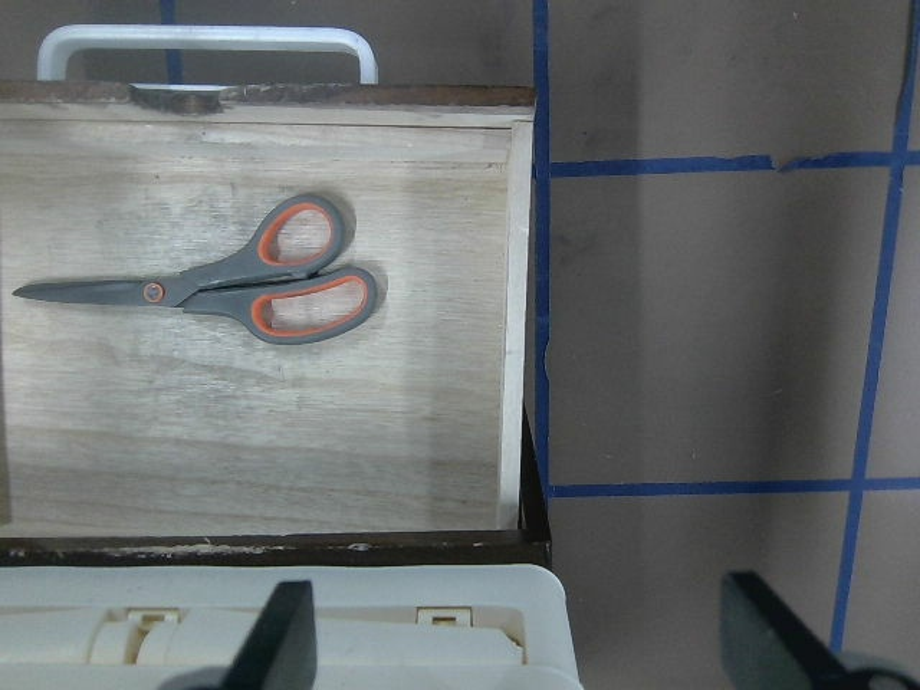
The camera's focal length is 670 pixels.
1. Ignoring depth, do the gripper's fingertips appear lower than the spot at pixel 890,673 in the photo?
no
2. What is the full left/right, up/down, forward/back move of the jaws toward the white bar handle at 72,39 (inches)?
left: 7.9, then up: 7.4, then forward: 7.0
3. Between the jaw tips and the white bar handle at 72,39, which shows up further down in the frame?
the jaw tips
